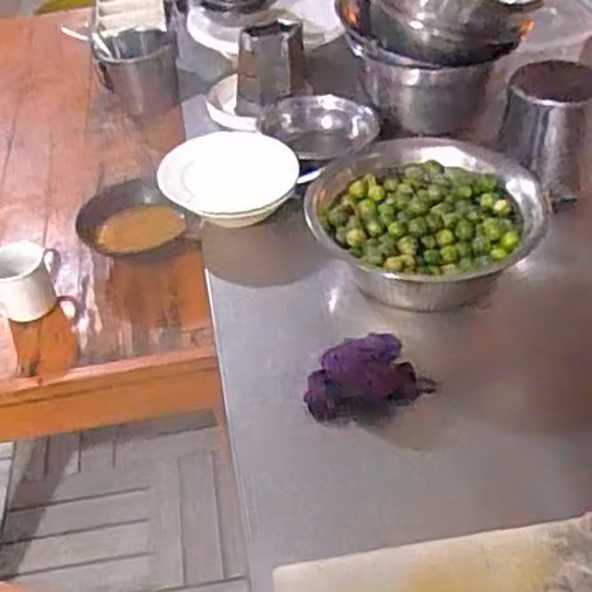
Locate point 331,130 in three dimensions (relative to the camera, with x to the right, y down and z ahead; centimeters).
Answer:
(5.5, -25.9, 123.5)

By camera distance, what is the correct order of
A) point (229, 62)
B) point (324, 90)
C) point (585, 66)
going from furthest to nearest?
point (229, 62) > point (324, 90) > point (585, 66)

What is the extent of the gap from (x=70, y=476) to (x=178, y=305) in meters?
0.856

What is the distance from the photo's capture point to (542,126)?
1.070 meters

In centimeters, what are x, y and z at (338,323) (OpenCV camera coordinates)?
(4.8, 3.1, 92.3)

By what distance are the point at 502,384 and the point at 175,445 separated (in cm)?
97.4

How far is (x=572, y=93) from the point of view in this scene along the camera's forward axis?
107.0cm

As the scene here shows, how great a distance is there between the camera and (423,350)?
37.33 inches

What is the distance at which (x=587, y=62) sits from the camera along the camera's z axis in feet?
3.503

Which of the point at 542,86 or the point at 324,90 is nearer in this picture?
the point at 542,86

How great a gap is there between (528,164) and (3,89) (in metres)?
1.080

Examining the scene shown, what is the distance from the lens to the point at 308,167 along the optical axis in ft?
3.594

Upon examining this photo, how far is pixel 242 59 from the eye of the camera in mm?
1346

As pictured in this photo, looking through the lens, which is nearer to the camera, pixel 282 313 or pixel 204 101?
pixel 282 313

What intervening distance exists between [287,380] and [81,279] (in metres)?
0.387

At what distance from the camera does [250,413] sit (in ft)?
2.930

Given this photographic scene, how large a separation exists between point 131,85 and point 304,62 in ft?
1.296

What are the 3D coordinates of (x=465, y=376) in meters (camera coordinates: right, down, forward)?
(0.200, 0.095, 0.953)

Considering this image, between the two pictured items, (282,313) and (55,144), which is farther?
(55,144)

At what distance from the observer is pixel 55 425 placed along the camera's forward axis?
1.047m

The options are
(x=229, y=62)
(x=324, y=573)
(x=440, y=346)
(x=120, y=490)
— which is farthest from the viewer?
(x=120, y=490)

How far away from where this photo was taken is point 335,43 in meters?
1.246

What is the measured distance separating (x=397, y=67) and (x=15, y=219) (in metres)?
0.657
